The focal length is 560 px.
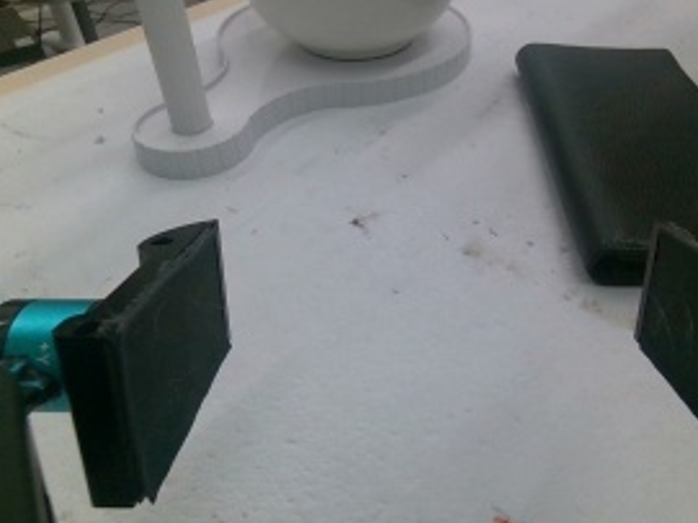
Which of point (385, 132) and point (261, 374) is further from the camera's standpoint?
point (385, 132)

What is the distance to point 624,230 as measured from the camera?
20.8 centimetres

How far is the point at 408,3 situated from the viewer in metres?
0.30

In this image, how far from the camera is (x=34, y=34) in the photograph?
1866 mm

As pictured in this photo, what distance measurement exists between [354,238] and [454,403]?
8.7 centimetres

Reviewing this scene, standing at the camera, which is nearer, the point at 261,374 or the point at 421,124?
the point at 261,374

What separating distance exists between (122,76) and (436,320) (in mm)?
274

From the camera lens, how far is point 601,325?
19.9 cm

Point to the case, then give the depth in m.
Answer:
(663, 158), 0.242 m

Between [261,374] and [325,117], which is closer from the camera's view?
[261,374]

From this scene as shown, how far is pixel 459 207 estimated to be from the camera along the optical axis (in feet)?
0.82

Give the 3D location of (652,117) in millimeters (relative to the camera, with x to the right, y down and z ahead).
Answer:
(152, -72, 267)

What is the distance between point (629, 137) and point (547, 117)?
0.137 ft

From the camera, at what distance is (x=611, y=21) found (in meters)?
0.41

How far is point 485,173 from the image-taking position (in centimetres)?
26.9

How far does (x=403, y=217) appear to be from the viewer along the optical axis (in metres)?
0.25

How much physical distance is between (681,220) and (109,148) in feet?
0.90

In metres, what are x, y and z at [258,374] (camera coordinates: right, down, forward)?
(-0.030, 0.038, 0.192)
